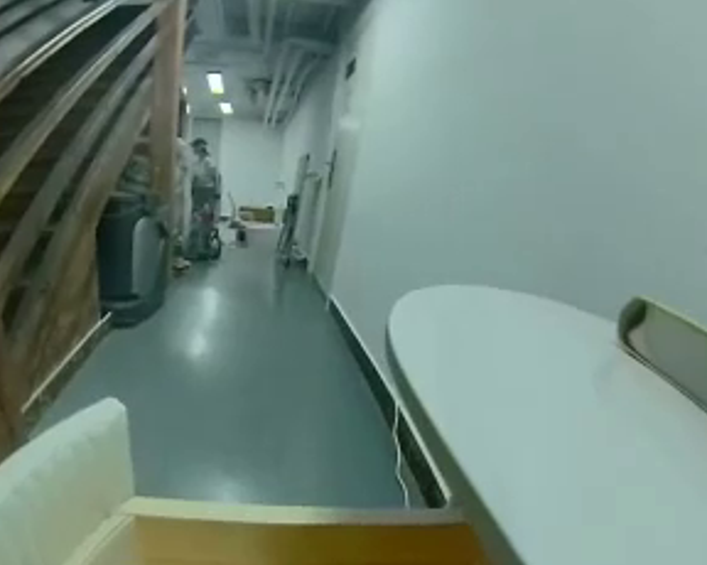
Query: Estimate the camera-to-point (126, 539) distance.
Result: around 15 cm
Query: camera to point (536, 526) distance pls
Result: around 8 cm
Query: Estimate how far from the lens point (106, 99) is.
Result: around 126 cm
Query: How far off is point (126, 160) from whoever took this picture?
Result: around 175 cm
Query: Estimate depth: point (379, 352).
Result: around 169 cm
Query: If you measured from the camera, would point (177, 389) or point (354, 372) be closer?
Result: point (177, 389)
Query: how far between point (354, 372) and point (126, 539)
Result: around 169 cm
